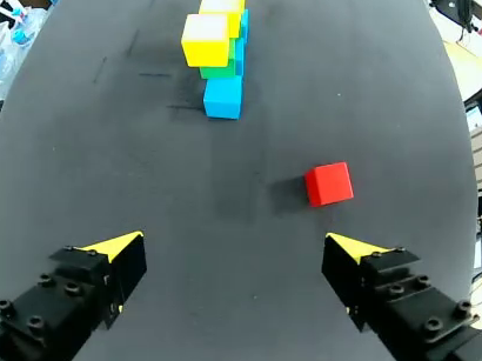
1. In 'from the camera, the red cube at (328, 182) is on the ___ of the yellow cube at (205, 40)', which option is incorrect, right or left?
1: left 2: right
1
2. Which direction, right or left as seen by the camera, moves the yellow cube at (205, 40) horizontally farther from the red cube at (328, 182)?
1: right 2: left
2
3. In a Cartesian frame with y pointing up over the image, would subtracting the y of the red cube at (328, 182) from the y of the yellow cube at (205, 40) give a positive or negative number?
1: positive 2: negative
1
